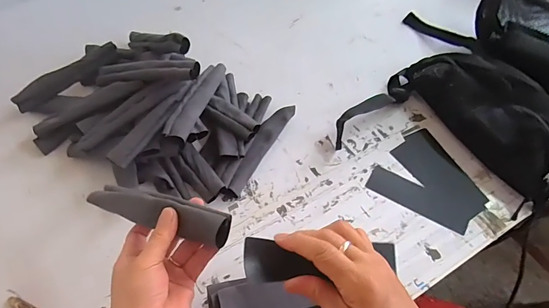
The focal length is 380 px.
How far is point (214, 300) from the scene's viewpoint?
0.423 m

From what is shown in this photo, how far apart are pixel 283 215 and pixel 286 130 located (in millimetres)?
150

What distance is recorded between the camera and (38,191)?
1.797 feet

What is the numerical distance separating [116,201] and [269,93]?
0.352 meters

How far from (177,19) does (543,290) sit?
4.558ft

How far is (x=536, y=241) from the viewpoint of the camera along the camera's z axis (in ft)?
4.601

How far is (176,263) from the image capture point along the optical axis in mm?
359

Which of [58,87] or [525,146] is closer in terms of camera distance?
[525,146]

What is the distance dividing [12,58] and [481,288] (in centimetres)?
149.0

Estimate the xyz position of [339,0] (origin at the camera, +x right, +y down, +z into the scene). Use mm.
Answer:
(136, -326, 837)

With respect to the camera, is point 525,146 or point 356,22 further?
point 356,22

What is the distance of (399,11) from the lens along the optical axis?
80.7 centimetres

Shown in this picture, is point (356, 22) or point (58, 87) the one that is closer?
point (58, 87)

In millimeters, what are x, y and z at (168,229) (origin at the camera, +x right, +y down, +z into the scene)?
(-100, 71, 344)

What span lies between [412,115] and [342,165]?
16.3 cm

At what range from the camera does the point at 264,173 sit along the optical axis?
0.578 metres

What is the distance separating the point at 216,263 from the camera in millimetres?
497

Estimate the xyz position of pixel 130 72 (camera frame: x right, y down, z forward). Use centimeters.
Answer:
(-22.0, -12.5, 56.9)

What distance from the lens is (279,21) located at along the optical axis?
0.774 metres

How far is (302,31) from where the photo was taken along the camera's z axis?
771 millimetres

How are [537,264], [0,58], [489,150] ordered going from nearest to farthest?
1. [489,150]
2. [0,58]
3. [537,264]

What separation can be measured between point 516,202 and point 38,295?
676mm

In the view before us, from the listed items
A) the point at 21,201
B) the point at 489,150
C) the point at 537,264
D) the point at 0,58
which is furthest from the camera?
the point at 537,264
